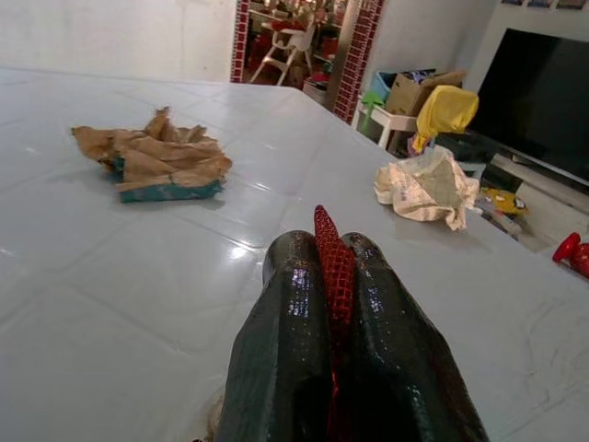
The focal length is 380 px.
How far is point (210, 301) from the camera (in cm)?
25.6
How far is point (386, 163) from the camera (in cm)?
57.1
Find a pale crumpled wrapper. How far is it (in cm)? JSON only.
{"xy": [425, 188], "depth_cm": 44.1}
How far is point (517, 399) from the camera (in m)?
0.24
